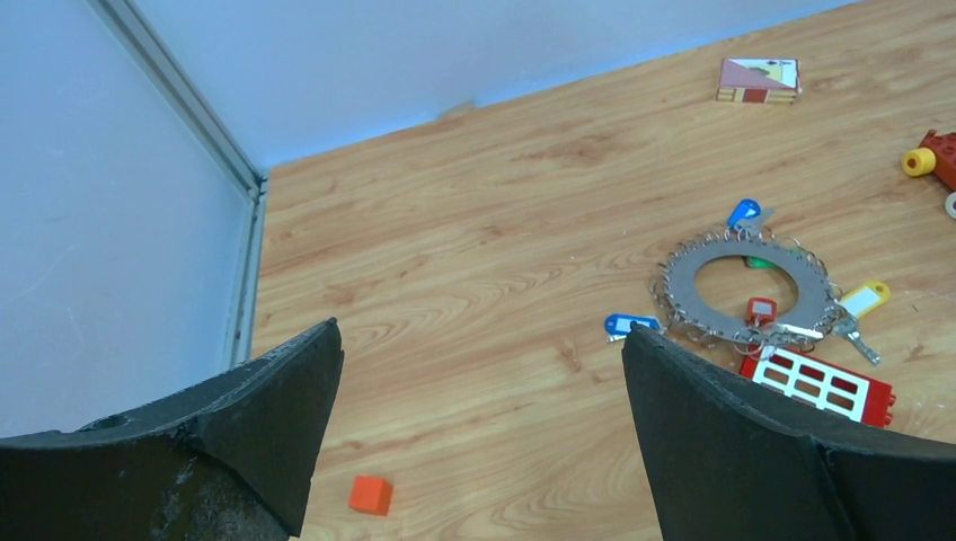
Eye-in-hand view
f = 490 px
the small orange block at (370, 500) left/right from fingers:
Left: 9cm.
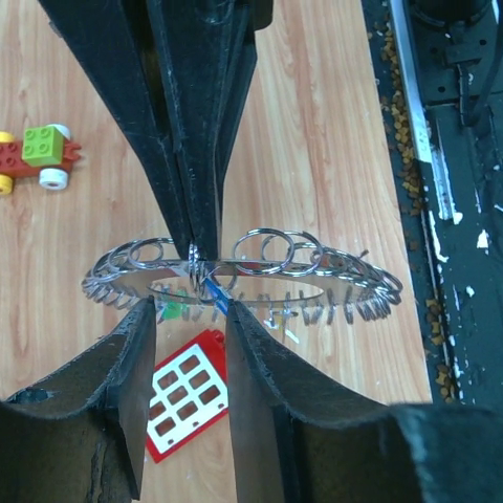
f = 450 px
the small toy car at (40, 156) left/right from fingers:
Left: 15cm.
